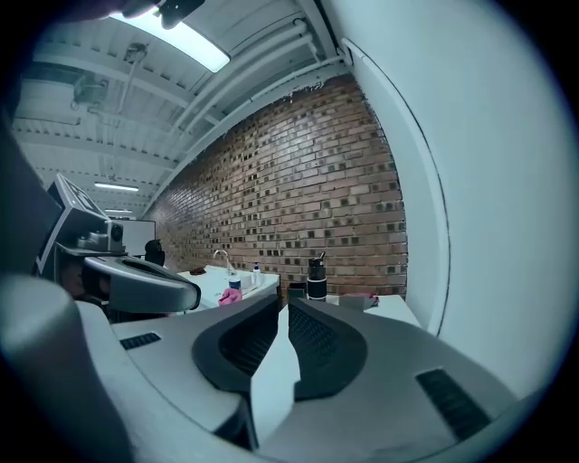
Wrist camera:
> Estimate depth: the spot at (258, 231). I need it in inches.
43.6 inches
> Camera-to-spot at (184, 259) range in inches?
73.7 inches
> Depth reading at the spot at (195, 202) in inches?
65.7 inches
